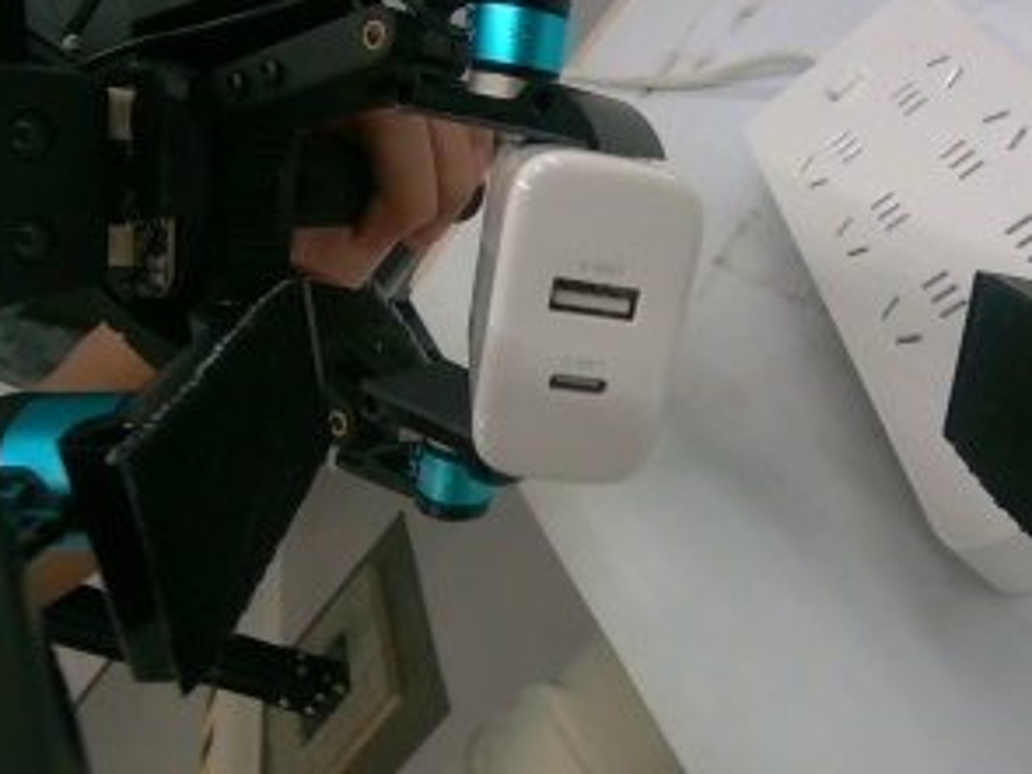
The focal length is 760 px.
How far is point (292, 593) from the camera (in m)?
2.18
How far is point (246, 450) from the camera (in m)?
0.08
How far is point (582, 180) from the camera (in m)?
0.10
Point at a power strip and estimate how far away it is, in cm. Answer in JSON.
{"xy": [946, 173], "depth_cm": 23.1}
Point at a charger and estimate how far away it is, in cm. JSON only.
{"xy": [589, 243], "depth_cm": 10.3}
